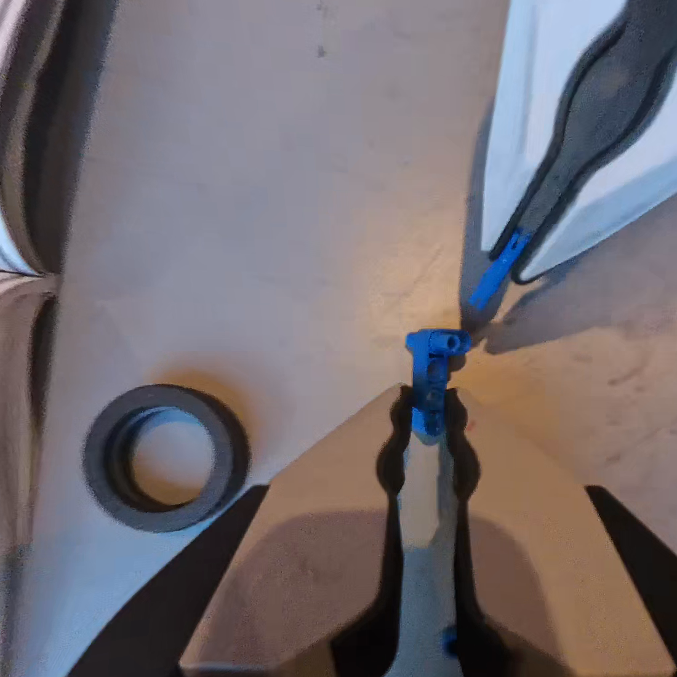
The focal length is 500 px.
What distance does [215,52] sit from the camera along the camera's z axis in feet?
0.610

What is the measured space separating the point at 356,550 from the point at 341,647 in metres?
0.017

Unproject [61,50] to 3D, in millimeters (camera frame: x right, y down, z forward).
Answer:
(-79, -82, 192)

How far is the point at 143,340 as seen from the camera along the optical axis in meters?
0.171

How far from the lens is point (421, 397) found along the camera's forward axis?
0.471ft

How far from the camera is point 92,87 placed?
18.9 centimetres

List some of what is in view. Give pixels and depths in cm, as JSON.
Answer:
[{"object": "thin blue lego pin", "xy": [498, 274], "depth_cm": 12.5}, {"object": "small blue L-shaped lego connector", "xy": [434, 373], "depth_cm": 14.5}]

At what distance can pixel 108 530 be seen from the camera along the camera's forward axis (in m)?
0.160

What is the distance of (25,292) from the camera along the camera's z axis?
0.164 m

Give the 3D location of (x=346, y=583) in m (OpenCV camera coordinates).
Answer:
(0.002, 0.038, 0.071)

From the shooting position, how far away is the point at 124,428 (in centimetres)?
15.8

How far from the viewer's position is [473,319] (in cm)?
15.7
